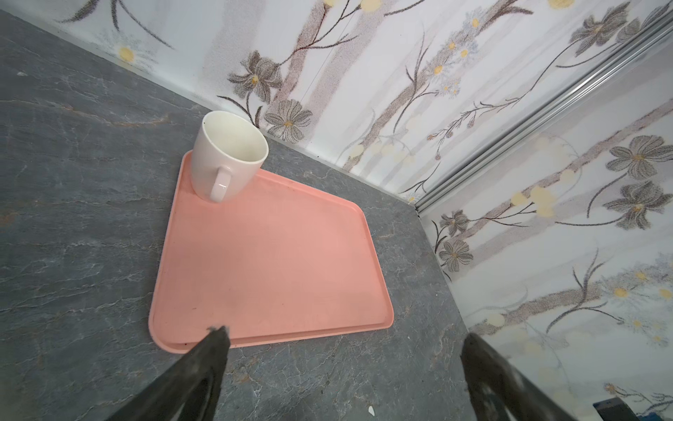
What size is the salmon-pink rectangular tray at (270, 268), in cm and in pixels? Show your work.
True size ≈ 38.3 cm
Edge pixels: (163, 248), (388, 296)
Size in the image = √((388 - 163)² + (296 - 248)²) = 230 px
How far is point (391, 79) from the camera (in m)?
0.538
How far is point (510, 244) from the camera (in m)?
0.689
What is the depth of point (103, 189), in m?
0.264
